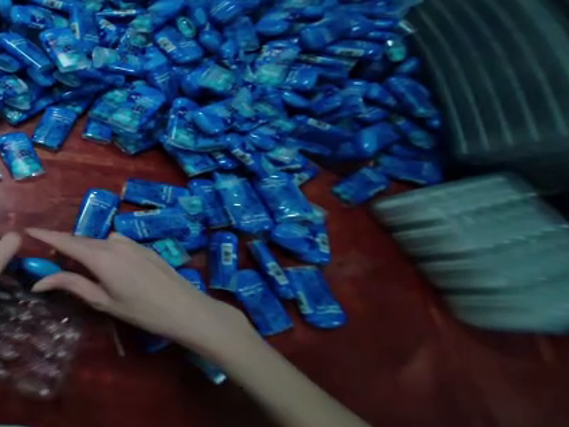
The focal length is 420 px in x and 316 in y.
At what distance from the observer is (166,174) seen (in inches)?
19.58

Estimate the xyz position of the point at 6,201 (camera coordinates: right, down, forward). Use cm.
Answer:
(-24.3, 0.3, 39.0)

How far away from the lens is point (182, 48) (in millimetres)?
477

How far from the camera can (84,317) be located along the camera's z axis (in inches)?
16.03

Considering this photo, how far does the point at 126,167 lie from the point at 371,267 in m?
0.29

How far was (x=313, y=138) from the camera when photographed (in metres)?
0.59

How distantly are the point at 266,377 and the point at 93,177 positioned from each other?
25.7cm

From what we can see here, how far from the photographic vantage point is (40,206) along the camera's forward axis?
407mm

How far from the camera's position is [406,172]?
0.68 m

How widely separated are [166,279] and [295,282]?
0.714 feet

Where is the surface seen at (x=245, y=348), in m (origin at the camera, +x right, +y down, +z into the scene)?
(-0.025, 0.115, 0.341)

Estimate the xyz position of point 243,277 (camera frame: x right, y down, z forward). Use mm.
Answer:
(-34, 85, 502)

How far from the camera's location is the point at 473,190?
613mm

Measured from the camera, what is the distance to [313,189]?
610mm

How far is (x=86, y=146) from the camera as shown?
46.2 cm

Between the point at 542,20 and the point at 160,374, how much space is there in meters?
0.59
